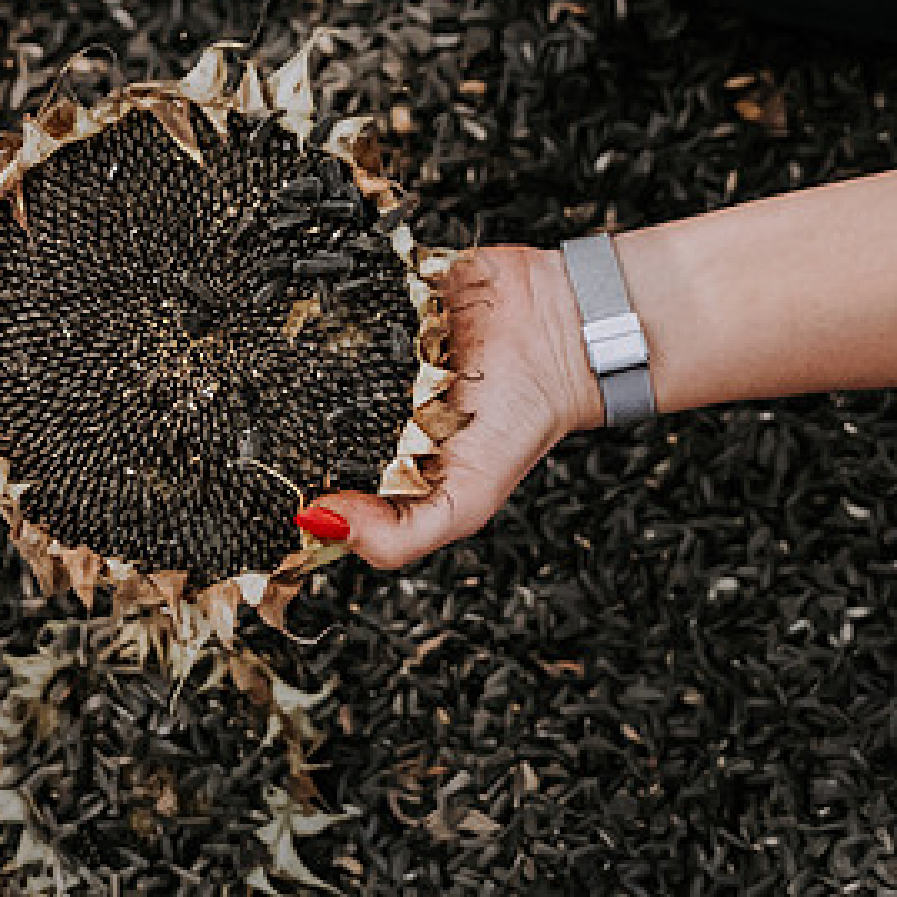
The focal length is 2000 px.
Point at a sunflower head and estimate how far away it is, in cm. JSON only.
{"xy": [181, 341], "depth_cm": 55.0}
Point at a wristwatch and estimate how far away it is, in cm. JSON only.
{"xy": [611, 328], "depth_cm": 60.8}
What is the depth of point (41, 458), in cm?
56.1
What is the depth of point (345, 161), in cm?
55.6
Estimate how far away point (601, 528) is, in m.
0.718
